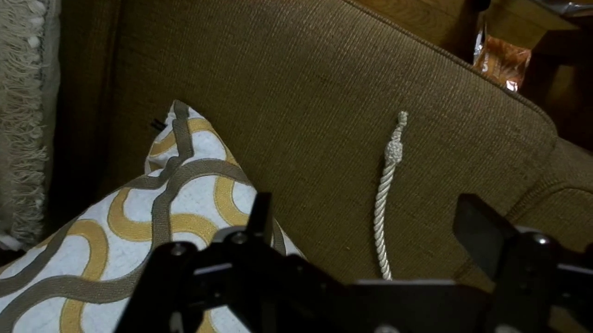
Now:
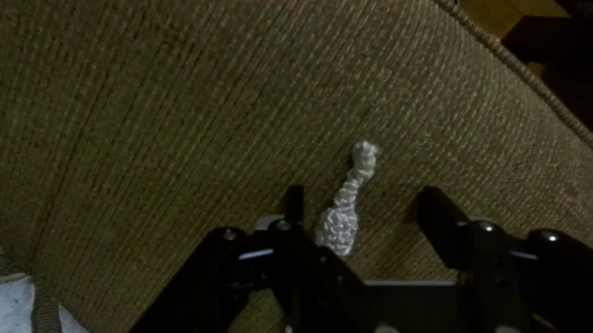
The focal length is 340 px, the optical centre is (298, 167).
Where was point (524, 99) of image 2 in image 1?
[481, 87]
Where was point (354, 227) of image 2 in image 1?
[401, 147]
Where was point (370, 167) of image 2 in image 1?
[405, 121]
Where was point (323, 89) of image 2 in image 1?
[382, 92]
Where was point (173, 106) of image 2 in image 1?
[322, 105]
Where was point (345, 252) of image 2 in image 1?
[398, 160]
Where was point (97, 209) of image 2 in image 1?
[289, 154]
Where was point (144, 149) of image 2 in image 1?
[310, 125]
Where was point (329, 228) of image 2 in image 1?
[389, 148]
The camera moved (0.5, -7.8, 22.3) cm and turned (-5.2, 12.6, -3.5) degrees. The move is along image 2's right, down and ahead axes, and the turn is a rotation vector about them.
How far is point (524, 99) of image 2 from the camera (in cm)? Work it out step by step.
Match in image 1: (481, 87)
Lens distortion: small
Corrected for the turn = (481, 87) rotated by (5.2, -12.6, 3.5) degrees = (401, 71)
Parallax in x = 401 − 524 = -123 px
Pixels from centre = 401 − 298 = 103 px
Depth = (focal length × move right − pixels from centre × move ahead) / parallax = (340 × 0.5 − 103 × 22.3) / (-123) = (170 − 2296.9) / (-123) = -2126.9 / (-123) = 17.3 cm
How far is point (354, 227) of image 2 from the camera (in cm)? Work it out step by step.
Match in image 1: (401, 147)
Lens distortion: small
Corrected for the turn = (401, 147) rotated by (5.2, -12.6, 3.5) degrees = (326, 121)
Parallax in y = 121 − 227 = -106 px
Pixels from centre = 121 − 167 = -46 px
Depth = (focal length × move down − pixels from centre × move ahead) / parallax = (340 × (-7.8) − (-46) × 22.3) / (-106) = (-2652 − (-1025.8)) / (-106) = -1626.2 / (-106) = 15.3 cm
